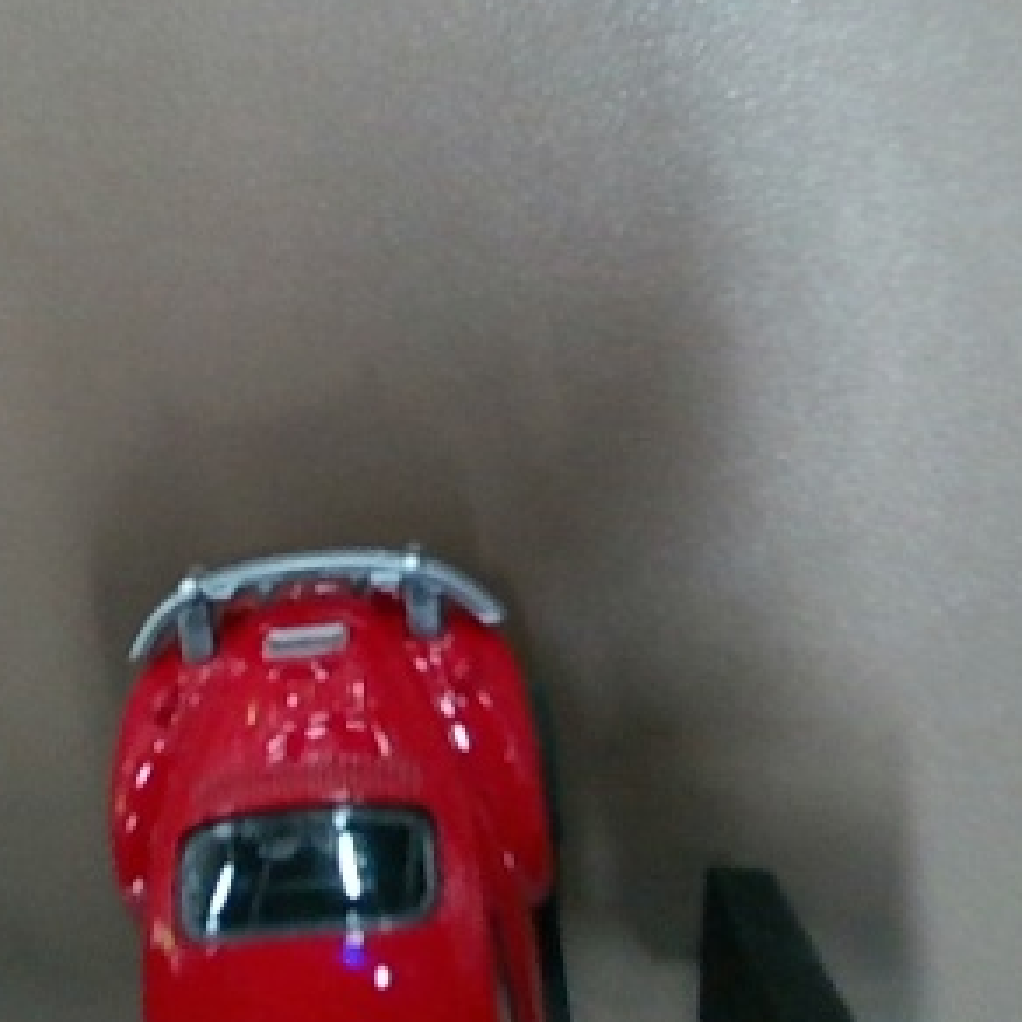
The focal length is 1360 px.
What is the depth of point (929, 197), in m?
0.141
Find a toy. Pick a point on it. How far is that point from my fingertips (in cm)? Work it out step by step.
Where the fingertips would meet: pixel (318, 901), depth ≈ 16.4 cm
Toy: pixel (334, 838), depth ≈ 12.0 cm
Ahead = object depth - fingertip depth = 12.0 - 16.4 = -4.4 cm
Right of the fingertips ≈ 0.4 cm
Down from the fingertips ≈ -2.2 cm
Distance = sqrt(ahead^2 + right^2 + down^2) = sqrt((-4.4)^2 + 0.4^2 + (-2.2)^2) = 4.9 cm
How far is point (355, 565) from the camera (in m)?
0.140
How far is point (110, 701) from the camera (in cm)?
15.5
